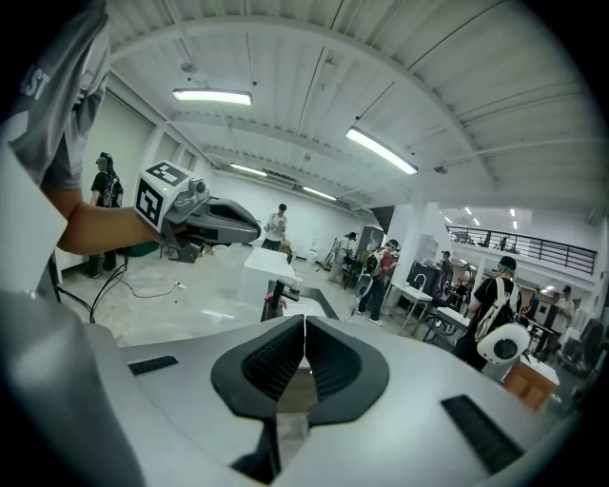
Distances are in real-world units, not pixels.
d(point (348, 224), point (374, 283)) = 3.29 meters.
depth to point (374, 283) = 2.43 meters.
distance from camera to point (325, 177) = 3.94 meters.
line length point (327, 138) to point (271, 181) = 3.02 meters.
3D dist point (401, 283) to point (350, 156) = 2.78 meters.
